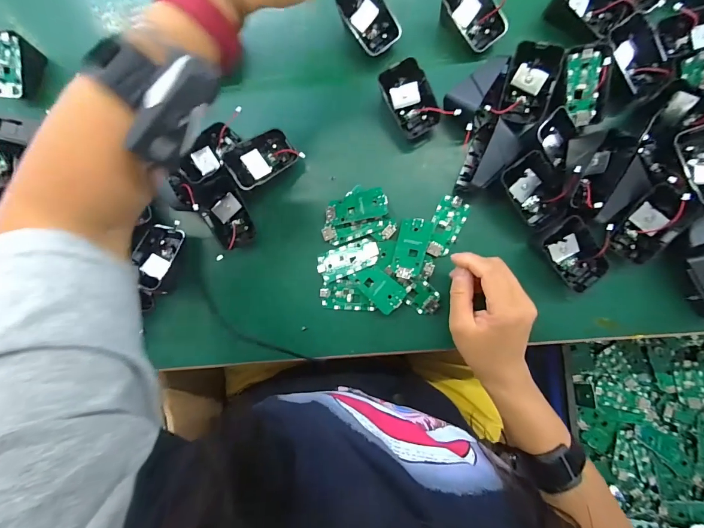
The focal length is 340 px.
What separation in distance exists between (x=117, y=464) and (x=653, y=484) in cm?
65.9

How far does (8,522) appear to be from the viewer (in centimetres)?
12.0

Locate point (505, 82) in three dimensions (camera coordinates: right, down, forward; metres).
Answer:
(0.147, -0.174, 0.328)

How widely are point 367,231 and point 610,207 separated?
0.220 metres

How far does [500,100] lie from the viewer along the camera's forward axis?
13.06 inches

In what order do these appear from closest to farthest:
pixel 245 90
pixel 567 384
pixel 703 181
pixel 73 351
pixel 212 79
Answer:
1. pixel 73 351
2. pixel 212 79
3. pixel 703 181
4. pixel 245 90
5. pixel 567 384

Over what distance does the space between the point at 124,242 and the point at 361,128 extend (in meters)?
0.281

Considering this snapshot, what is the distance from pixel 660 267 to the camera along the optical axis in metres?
0.337

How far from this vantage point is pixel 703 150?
1.008 feet

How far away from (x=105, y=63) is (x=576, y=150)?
369 millimetres

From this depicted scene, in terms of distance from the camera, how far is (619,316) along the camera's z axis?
40.2cm

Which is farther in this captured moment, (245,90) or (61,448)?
(245,90)

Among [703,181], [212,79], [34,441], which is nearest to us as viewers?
[34,441]

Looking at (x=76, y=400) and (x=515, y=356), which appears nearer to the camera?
(x=76, y=400)

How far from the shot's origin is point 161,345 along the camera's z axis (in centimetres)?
37.3

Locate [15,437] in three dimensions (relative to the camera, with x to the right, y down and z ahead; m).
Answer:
(-0.137, 0.070, 0.137)

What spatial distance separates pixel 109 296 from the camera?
0.650ft

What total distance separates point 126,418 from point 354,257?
232 millimetres

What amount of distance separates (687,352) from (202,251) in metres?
0.686

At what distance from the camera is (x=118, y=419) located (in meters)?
0.170

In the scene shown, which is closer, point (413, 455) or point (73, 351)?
point (73, 351)

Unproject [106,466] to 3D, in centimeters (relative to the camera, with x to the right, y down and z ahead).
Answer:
(-11.3, 9.3, 15.7)

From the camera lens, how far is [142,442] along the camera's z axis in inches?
7.15
